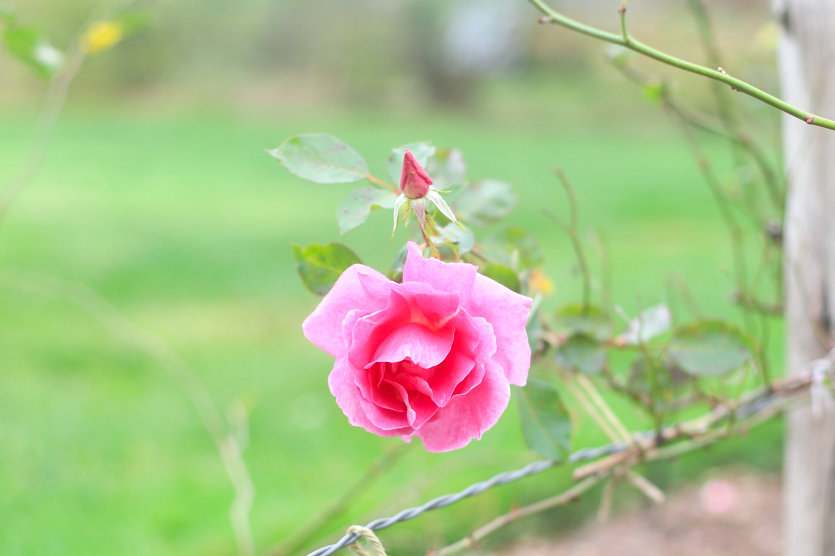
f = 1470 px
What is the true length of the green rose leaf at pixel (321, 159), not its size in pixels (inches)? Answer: Lengthwise, the green rose leaf at pixel (321, 159) comes in at around 1.4 inches.
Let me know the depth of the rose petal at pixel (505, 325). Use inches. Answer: The range from the camera to the rose petal at pixel (505, 325) is 18.3 inches.
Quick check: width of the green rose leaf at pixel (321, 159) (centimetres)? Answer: Side to side, the width of the green rose leaf at pixel (321, 159) is about 1.8 centimetres.
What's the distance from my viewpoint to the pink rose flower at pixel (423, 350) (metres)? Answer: The depth of the pink rose flower at pixel (423, 350) is 0.448 metres.
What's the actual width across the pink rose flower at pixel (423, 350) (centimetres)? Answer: To grasp the pink rose flower at pixel (423, 350), the gripper must open about 7.1 centimetres.
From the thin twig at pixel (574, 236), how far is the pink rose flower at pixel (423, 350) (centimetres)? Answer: Straight-line distance, the thin twig at pixel (574, 236) to the pink rose flower at pixel (423, 350): 18.9 centimetres.
